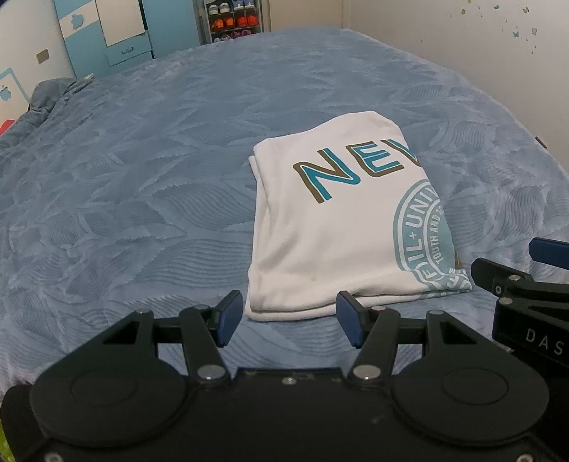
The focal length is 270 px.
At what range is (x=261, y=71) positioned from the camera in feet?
2.256

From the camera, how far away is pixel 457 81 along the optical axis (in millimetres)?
594

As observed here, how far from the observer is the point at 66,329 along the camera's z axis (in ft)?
0.833

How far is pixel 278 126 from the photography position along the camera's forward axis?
49.0cm

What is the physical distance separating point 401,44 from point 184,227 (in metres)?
2.123

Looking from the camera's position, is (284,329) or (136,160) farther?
(136,160)

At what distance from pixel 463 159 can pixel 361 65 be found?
0.482m

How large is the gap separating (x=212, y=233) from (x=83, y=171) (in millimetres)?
442

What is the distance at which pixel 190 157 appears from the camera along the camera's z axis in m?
0.460

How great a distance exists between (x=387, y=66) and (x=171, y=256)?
0.796 meters

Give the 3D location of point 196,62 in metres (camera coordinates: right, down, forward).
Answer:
(-0.362, -0.687, 0.840)

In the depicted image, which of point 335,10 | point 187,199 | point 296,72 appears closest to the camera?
point 187,199

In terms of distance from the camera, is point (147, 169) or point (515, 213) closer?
point (515, 213)

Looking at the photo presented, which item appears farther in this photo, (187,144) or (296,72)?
(296,72)

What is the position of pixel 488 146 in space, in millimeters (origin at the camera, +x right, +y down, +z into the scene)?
(408, -190, 417)

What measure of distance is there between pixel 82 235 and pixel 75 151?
0.400 metres

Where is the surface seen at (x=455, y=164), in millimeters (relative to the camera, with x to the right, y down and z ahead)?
(288, -128, 389)

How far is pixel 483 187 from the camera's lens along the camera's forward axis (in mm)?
355

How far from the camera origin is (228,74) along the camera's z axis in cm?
70.8

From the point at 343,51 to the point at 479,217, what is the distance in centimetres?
77.6

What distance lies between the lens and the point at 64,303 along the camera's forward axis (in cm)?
27.9

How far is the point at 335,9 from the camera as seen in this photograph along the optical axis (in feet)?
6.295

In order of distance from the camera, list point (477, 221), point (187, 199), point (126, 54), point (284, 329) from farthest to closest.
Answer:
point (126, 54), point (187, 199), point (477, 221), point (284, 329)
